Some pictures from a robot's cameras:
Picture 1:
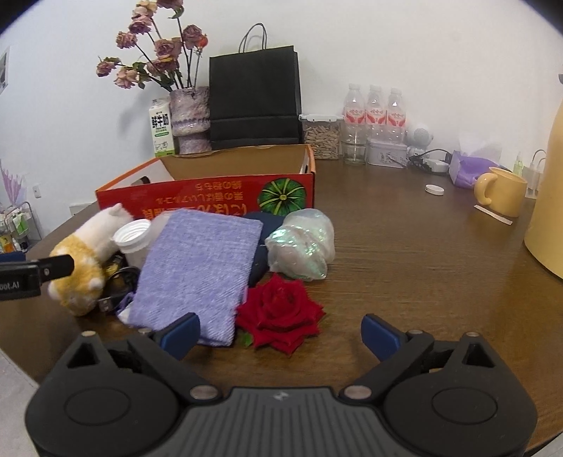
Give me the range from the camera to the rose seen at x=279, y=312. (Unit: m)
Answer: About 0.169 m.
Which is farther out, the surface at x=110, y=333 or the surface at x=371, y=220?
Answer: The surface at x=371, y=220.
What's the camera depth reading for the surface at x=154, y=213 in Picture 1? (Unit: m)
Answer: About 0.333 m.
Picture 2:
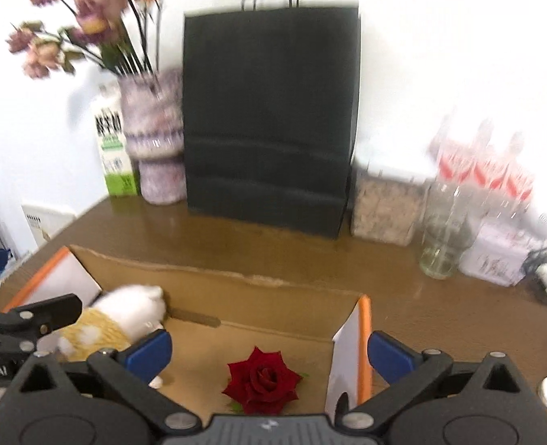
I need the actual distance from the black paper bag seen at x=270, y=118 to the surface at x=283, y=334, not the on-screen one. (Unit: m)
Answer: About 0.273 m.
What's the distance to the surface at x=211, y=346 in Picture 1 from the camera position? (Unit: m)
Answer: About 0.181 m.
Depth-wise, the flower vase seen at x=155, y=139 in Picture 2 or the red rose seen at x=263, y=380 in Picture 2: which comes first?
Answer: The red rose.
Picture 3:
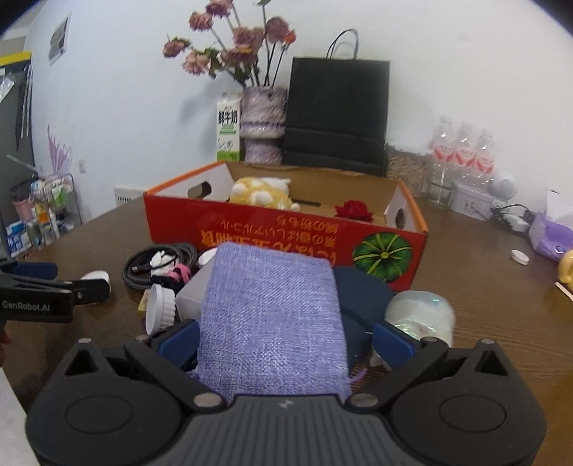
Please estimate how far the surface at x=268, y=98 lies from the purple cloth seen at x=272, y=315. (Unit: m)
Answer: About 0.618 m.
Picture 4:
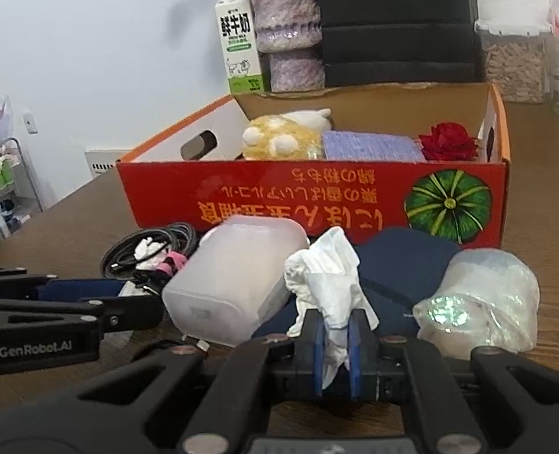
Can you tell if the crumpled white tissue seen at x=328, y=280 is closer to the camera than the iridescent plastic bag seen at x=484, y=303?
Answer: Yes.
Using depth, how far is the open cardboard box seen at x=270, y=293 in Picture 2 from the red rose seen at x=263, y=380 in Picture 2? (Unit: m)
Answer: About 0.079 m.
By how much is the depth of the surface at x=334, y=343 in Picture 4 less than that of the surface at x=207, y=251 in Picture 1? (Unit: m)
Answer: 0.106 m.
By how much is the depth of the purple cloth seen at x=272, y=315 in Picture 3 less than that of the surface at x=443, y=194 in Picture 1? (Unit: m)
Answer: 0.271 m.
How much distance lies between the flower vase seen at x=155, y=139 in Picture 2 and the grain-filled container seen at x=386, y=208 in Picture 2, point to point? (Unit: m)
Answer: About 0.371 m.
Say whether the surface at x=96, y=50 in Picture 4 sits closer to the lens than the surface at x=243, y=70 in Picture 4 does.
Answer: No.
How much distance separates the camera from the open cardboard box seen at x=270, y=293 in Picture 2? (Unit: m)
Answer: About 0.261 m.
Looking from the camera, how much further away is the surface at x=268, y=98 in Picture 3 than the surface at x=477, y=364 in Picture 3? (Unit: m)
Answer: About 0.533 m.
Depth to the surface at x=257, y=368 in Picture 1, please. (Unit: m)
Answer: About 0.165 m.
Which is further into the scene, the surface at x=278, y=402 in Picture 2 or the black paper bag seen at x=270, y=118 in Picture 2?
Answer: The black paper bag seen at x=270, y=118 in Picture 2.
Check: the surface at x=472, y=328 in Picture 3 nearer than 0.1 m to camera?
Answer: No.
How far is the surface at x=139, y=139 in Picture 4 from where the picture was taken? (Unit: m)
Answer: About 1.214 m.
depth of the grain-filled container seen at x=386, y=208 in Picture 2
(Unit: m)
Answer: About 0.399 m.
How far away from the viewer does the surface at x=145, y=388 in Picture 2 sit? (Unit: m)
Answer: About 0.062 m.
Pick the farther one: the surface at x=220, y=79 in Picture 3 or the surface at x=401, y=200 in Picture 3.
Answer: The surface at x=220, y=79 in Picture 3.
